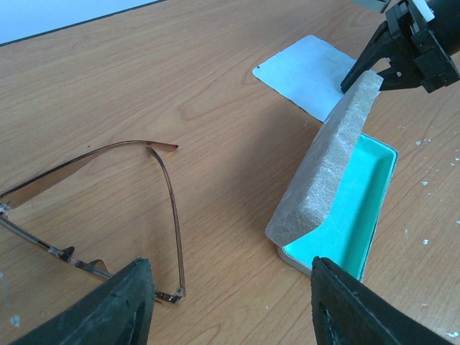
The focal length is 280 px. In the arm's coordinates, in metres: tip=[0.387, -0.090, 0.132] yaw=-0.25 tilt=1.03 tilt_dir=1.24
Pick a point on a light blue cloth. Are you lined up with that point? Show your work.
Light blue cloth: pixel (307, 72)
Going straight down, the gripper lands at: (210, 320)
Offset right in the image ≈ 0.115 m
Offset up in the image ≈ 0.288 m
Image right, in the arm's axes = (cos(yaw), sin(yaw)) = (cos(-0.25), sin(-0.25)) = (0.969, -0.247)
Image up, in the arm's axes = (-sin(yaw), cos(yaw)) = (0.247, 0.969)
Move = offset right * image right + offset up * image up = 0.115 * (0.969, -0.247) + 0.288 * (0.247, 0.969) = (0.183, 0.251) m
New position = tip + move = (0.387, -0.090) + (0.183, 0.251) = (0.570, 0.161) m
Distance to move = sqrt(0.183^2 + 0.251^2) = 0.311 m
Lined up (within 0.02 m)? 0.311 >= 0.02, so no
